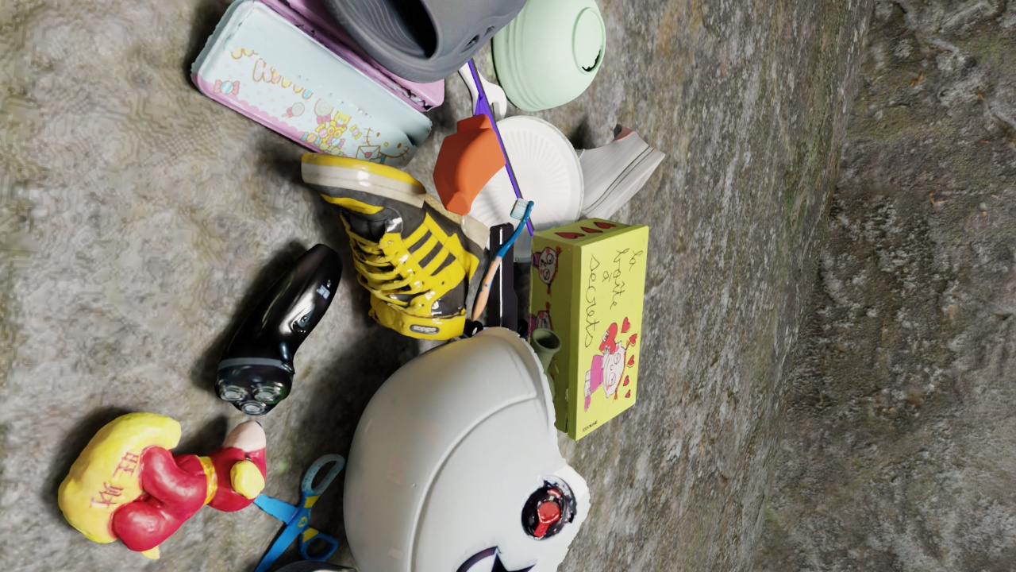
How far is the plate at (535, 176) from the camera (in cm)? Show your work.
Edge pixels: (558, 128), (515, 260)
True size across the line of sight ~ 14.9 cm
Apparent size = sqrt((558 - 515)**2 + (260 - 128)**2) = 139 px
Focal length ~ 730 px
Distance = focal length * true size / apparent size = 730 * 14.9 / 139 = 78.3 cm
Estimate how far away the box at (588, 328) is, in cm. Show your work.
Edge pixels: (591, 219), (574, 439)
True size across the line of sight ~ 24.4 cm
Apparent size = sqrt((591 - 574)**2 + (439 - 219)**2) = 221 px
Distance = focal length * true size / apparent size = 730 * 24.4 / 221 = 80.6 cm
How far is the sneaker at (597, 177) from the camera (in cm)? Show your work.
Edge pixels: (509, 155), (664, 155)
True size across the line of sight ~ 18.9 cm
Apparent size = 664 - 509 = 155 px
Distance = focal length * true size / apparent size = 730 * 18.9 / 155 = 89.0 cm
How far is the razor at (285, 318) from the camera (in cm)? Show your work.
Edge pixels: (320, 243), (242, 413)
True size across the line of sight ~ 14.2 cm
Apparent size = sqrt((320 - 242)**2 + (413 - 243)**2) = 187 px
Distance = focal length * true size / apparent size = 730 * 14.2 / 187 = 55.4 cm
